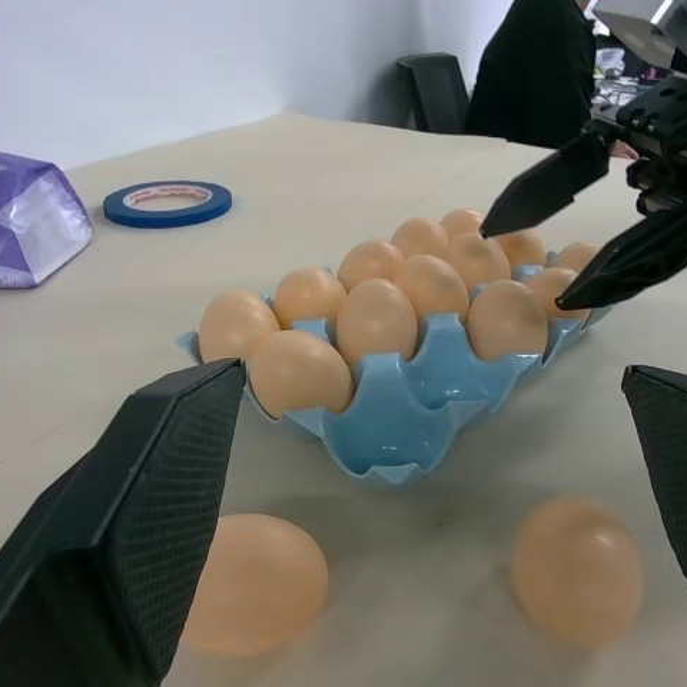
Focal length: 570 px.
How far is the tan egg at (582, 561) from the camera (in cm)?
16.7
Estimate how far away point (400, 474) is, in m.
0.207
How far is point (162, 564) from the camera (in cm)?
6.7
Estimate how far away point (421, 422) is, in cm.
23.0
